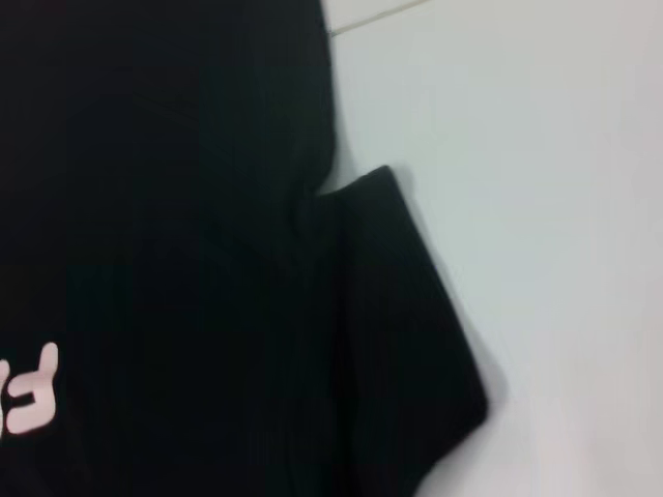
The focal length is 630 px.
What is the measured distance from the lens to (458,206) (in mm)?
296

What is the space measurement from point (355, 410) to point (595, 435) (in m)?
0.10

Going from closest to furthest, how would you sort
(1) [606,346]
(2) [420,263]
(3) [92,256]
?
1. (1) [606,346]
2. (2) [420,263]
3. (3) [92,256]

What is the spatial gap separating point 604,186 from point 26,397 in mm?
317

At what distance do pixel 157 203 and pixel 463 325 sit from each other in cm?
19.8

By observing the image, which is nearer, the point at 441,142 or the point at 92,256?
the point at 441,142

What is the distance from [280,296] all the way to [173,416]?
0.08m

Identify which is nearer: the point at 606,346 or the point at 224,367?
the point at 606,346

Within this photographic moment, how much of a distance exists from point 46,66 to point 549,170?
371 millimetres

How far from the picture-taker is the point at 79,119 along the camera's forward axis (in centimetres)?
42.7

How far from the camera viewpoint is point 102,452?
321 millimetres

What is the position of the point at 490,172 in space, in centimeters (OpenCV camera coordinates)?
(7.2, -3.7, 29.6)

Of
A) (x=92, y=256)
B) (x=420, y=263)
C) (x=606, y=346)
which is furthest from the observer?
(x=92, y=256)

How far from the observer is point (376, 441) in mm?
269

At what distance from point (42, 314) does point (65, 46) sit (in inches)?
8.27

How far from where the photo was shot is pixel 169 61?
413 mm

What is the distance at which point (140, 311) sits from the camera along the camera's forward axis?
1.132ft

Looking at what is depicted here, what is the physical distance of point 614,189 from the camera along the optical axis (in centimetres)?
26.9

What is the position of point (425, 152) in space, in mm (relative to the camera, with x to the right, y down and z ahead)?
(44, -49, 314)

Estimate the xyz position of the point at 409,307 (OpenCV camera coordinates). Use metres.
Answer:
(0.033, 0.026, 0.286)

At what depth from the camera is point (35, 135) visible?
1.441ft

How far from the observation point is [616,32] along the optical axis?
0.972ft
